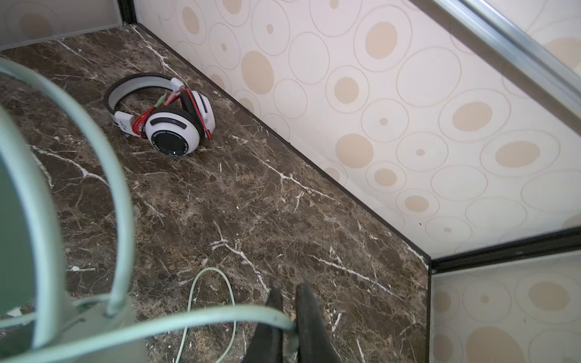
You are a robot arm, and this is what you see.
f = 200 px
What's the remaining forward stroke to the white headphones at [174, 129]?
(1) 49.0cm
(2) 22.0cm
(3) 32.8cm
(4) 73.1cm

3

State whether the white headphones appears left or right of the gripper.
(1) left
(2) right

1

